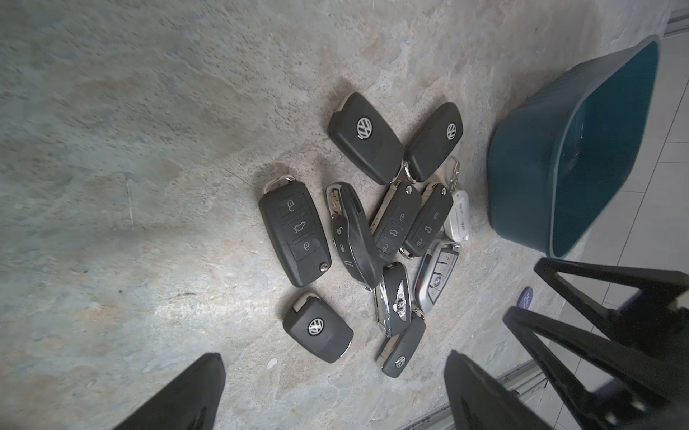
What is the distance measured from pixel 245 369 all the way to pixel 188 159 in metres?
0.14

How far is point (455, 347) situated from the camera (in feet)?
1.08

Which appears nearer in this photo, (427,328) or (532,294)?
(427,328)

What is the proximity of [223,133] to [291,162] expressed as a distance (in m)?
0.04

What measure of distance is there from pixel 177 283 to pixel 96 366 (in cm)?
5.4

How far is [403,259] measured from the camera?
0.763 feet

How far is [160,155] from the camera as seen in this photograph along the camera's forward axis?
0.393ft

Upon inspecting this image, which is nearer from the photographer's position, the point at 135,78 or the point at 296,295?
the point at 135,78

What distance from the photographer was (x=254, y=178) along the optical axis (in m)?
0.14

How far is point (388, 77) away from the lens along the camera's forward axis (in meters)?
0.18

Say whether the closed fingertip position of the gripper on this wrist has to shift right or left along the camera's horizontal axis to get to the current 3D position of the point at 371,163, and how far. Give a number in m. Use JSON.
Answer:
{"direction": "right", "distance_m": 0.025}

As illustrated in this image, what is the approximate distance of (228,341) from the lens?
0.16 metres

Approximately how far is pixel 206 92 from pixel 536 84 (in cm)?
34.9

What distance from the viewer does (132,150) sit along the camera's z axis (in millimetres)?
114

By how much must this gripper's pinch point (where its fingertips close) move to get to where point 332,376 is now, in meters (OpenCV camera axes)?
(-0.002, 0.077, 0.123)

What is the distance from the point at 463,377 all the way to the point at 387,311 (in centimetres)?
13.8

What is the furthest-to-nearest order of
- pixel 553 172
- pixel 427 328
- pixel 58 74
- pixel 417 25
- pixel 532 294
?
pixel 532 294 → pixel 427 328 → pixel 553 172 → pixel 417 25 → pixel 58 74

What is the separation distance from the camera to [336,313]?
18.6cm

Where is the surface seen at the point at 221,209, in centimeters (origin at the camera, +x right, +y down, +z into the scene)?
(-6.6, -0.9, 14.0)

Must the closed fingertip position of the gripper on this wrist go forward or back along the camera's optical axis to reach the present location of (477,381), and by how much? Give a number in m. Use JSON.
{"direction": "back", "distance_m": 0.023}

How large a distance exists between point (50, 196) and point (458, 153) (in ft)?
0.93

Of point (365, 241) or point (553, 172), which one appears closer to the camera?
point (365, 241)

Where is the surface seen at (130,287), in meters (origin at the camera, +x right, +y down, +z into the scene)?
(-0.107, 0.030, 0.126)

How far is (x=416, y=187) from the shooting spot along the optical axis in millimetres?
214

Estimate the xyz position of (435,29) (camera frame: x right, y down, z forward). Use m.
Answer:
(0.078, -0.143, 0.187)

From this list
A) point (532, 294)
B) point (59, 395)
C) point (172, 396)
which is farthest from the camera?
point (532, 294)

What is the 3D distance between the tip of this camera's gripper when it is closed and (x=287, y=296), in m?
0.09
